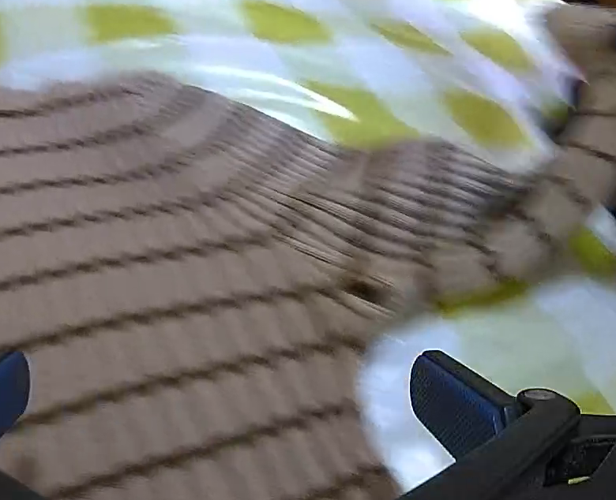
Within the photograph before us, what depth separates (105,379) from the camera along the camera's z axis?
0.602ft

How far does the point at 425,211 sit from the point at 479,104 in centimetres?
18.3

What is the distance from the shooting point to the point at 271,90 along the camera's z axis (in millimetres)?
326

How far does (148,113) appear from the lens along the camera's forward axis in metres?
0.280

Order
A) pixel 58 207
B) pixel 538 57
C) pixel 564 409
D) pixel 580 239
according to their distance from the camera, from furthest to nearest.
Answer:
pixel 538 57
pixel 580 239
pixel 58 207
pixel 564 409

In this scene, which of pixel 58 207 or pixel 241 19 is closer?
pixel 58 207

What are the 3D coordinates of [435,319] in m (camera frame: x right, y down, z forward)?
(0.054, 0.029, 0.244)

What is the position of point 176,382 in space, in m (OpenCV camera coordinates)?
(-0.043, 0.044, 0.189)

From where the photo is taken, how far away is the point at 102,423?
173mm

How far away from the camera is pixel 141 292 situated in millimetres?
211

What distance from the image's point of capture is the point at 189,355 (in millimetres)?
197

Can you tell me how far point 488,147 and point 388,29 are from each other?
0.152 m

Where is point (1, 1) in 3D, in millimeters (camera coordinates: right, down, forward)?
(-203, -169, 333)

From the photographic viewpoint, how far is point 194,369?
194mm

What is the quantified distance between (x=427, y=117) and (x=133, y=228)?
0.673ft

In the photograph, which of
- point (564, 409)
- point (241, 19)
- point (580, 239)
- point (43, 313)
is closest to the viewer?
point (564, 409)

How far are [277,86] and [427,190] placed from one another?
122 millimetres

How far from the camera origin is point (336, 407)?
0.649 ft

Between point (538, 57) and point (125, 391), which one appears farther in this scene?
point (538, 57)

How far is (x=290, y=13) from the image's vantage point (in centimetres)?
40.7

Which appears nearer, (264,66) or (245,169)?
(245,169)

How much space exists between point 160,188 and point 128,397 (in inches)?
4.04

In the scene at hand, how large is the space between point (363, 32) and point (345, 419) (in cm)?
31.6
